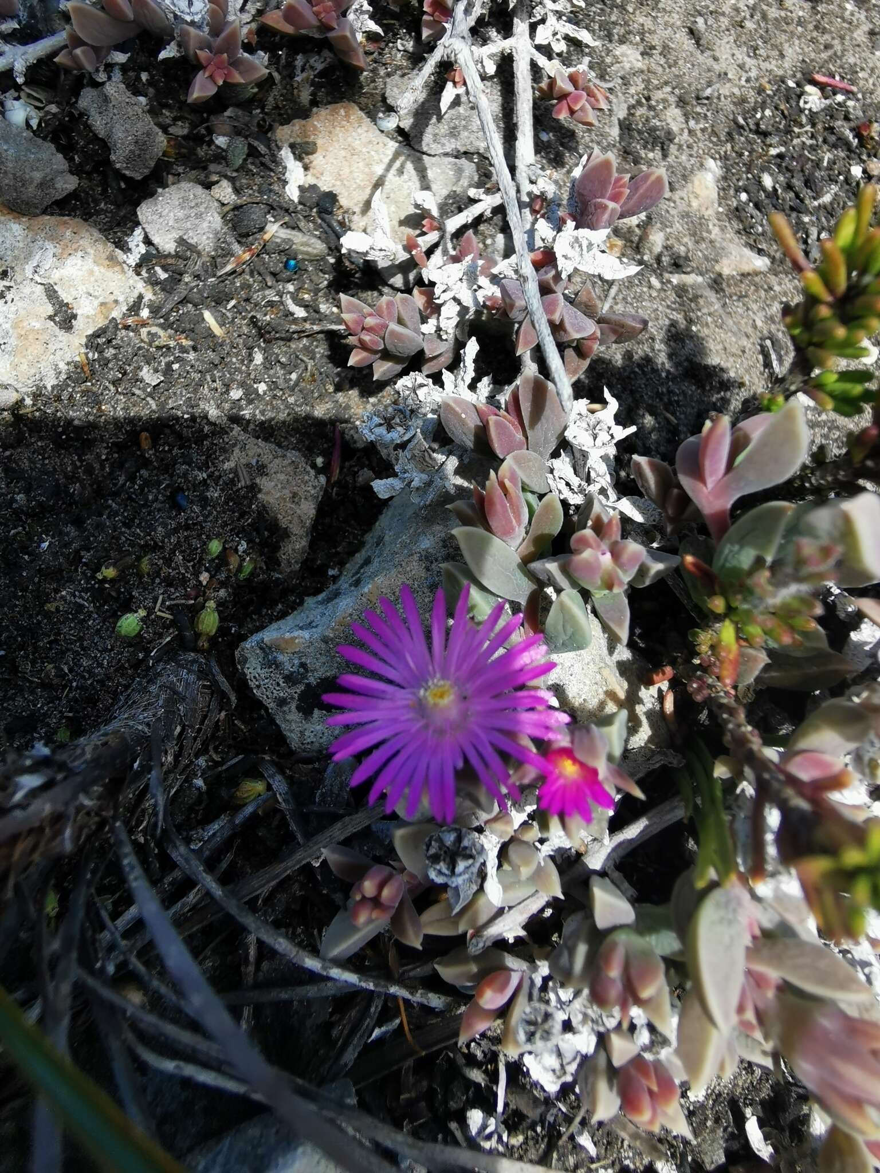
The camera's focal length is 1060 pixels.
**The dry grass blade located at x=285, y=942 is how far from the camera (centimetres)? Tell me briefly.**
16.5 cm or so.

**The magenta daisy-like flower located at x=442, y=704 is how far from the camera (centimetres)? Tell me briefly.**
16.3 cm or so.

**The grey rock located at x=418, y=565 is how far from the camera (centimetres)? Tell me briefly.**
19.3 cm or so.

**The porous dark rock located at x=124, y=128 is how far from the camera (centimetres)? Tell me briefly.**
22.3 cm or so.

**The clump of small succulents located at x=391, y=337 is how far from the camera (centimetres)? Tell me briefly.**
20.5 cm or so.

**The spot at x=167, y=144 is how far from the camera (centimetres)? Tell me briefly.**
23.0 cm or so.

**Which is nearer to the camera, would you say: the spot at x=231, y=153 or the spot at x=764, y=558? Tell me briefly.**
The spot at x=764, y=558 is closer to the camera.

**What depth does the camera see the spot at x=86, y=185 at (centimetres)? Tell me briefly.**
Roughly 22.8 cm from the viewpoint.

